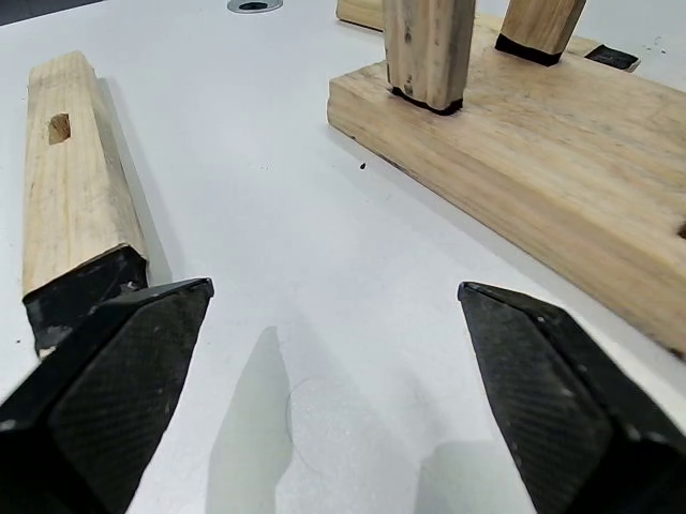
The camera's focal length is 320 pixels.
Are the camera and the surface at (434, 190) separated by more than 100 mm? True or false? True
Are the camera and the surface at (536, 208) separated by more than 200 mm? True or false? False
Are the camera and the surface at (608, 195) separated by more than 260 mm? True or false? False
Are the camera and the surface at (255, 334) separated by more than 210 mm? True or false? False
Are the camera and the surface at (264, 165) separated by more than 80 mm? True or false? True
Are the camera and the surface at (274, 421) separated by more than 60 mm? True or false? True
